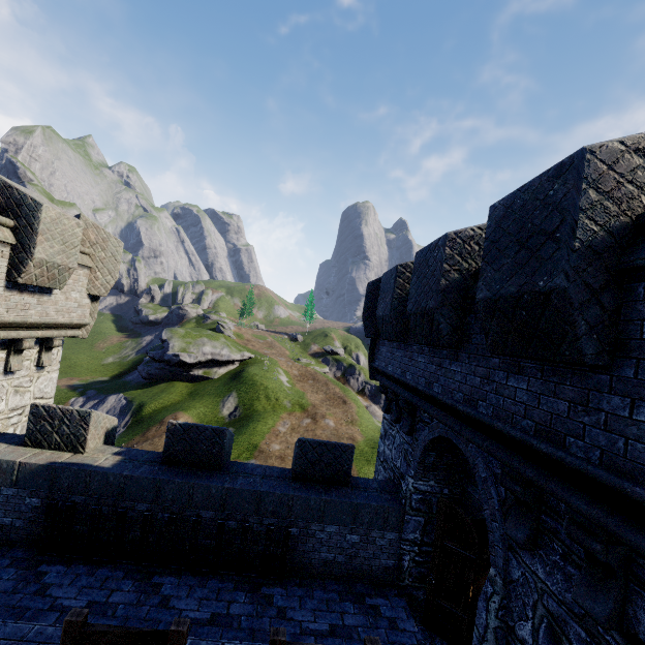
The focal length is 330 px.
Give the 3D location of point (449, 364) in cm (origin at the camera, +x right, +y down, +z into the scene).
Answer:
(211, 70, 552)

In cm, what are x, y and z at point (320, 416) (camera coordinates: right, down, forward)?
(-19, 1143, 4027)

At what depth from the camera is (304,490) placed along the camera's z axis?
286 inches

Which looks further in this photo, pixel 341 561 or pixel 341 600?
pixel 341 561

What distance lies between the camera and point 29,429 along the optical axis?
286 inches

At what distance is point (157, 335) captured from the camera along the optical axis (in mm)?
68783

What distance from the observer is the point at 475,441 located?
4.54 metres

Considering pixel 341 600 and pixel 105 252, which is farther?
pixel 105 252

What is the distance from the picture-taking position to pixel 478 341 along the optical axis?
476 cm

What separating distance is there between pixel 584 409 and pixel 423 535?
19.0ft

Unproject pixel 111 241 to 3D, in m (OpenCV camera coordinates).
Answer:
(-6.50, -2.48, 10.13)

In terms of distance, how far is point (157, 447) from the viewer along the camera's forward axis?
3354 centimetres

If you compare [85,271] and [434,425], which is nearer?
[434,425]

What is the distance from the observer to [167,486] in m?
6.86

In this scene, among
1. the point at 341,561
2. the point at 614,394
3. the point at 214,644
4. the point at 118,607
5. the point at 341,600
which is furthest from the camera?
the point at 341,561

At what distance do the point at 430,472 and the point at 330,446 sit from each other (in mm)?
2267

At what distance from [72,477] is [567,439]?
27.8ft

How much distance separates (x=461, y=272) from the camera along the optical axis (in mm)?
5222

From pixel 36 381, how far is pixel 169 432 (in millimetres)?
4720

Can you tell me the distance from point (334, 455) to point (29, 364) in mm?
8331

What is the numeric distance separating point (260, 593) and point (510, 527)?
16.7ft

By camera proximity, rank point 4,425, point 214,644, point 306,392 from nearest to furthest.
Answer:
point 214,644
point 4,425
point 306,392

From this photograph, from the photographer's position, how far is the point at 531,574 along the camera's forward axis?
3776mm
